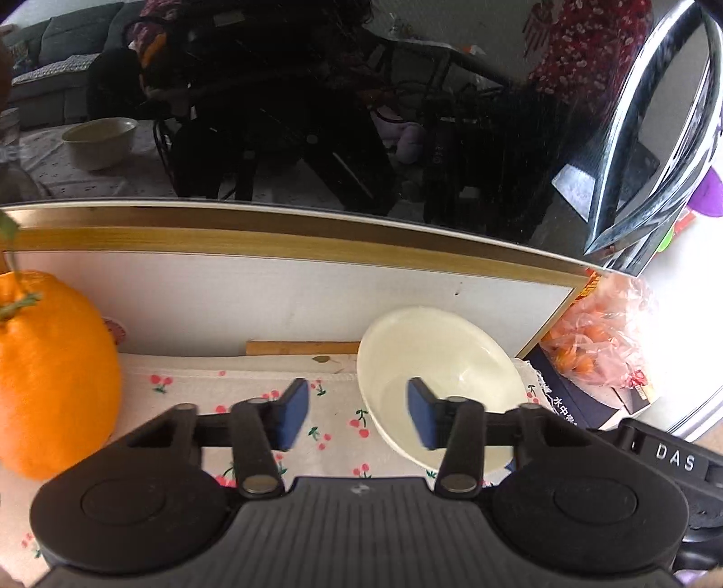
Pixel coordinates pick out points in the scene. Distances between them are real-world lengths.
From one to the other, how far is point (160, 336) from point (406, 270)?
0.168 m

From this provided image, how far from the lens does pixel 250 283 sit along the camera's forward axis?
191 mm

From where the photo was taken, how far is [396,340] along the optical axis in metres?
0.206

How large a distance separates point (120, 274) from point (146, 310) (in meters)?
0.029

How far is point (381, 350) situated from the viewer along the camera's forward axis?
0.643 feet

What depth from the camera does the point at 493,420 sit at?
88mm

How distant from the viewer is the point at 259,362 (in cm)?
20.2

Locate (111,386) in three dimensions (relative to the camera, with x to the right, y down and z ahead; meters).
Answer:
(-0.118, 0.038, 0.126)

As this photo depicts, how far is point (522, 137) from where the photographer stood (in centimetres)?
12.2

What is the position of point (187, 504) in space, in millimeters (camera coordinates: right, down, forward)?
(-32, 36, 49)

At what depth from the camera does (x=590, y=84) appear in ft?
0.347

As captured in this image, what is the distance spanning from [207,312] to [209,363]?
0.032 meters

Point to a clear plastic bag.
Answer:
(601, 334)

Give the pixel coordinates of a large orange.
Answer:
(50,371)

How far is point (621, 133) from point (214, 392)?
0.285m

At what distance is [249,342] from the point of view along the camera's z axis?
0.214 m

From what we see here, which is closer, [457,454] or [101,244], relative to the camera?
[457,454]

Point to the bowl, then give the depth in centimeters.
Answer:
(441, 376), 21.3 centimeters

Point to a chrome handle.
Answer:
(624, 115)

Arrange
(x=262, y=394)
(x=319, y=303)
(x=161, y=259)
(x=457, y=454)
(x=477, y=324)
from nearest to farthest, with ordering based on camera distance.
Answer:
(x=457, y=454) < (x=161, y=259) < (x=262, y=394) < (x=319, y=303) < (x=477, y=324)

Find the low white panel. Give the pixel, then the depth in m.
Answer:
(271, 293), 0.201 m

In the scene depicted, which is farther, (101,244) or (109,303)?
(109,303)
